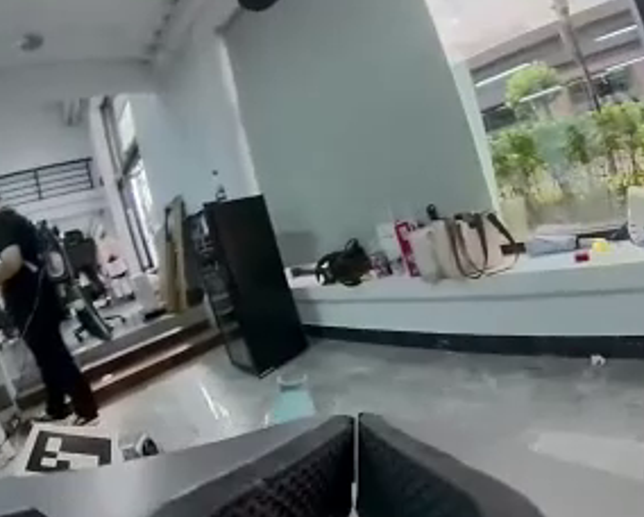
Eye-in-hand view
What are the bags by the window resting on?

A long white ledge

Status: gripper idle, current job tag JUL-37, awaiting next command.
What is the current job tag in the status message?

JUL-37

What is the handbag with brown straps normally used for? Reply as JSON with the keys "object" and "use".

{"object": "handbag", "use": "carrying personal belongings"}

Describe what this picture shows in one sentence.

A tilted view of a bright indoor room with a tall black cabinet, a long white ledge holding bags and other items, a person in dark clothes on the left, and a window with greenery outside.

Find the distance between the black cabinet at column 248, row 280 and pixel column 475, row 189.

My estimate is 1.46 m.

